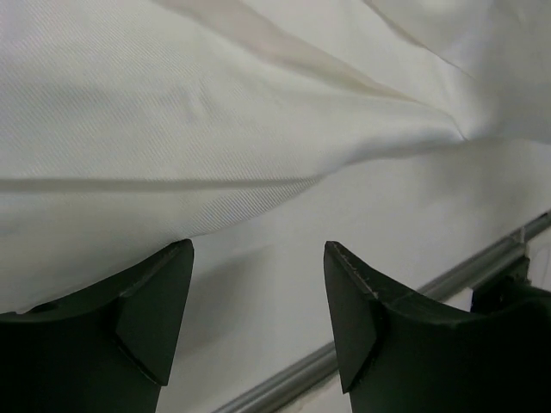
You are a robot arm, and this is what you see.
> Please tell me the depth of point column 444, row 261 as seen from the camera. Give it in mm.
It's about 344 mm away.
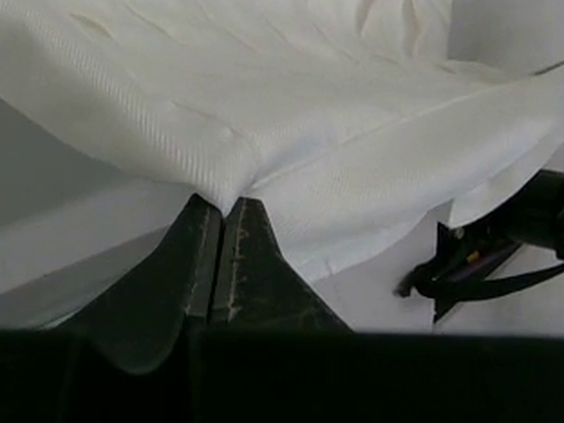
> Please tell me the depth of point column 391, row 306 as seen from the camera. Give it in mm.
It's about 499 mm away.
